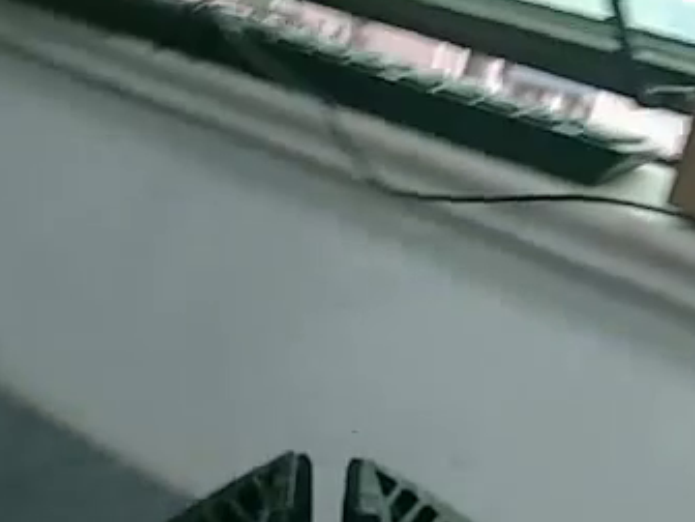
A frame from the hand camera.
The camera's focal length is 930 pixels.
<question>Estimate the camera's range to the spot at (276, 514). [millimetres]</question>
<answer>That's 117 millimetres.</answer>
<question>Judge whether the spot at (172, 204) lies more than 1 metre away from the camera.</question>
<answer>nope</answer>
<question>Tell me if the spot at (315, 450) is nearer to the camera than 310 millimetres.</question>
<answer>nope</answer>
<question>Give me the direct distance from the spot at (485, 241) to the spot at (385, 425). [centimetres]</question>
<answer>~12.0 centimetres</answer>
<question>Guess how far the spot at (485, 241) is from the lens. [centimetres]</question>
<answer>The depth is 46.7 centimetres.</answer>
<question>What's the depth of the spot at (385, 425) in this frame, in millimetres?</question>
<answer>It's 511 millimetres away.</answer>
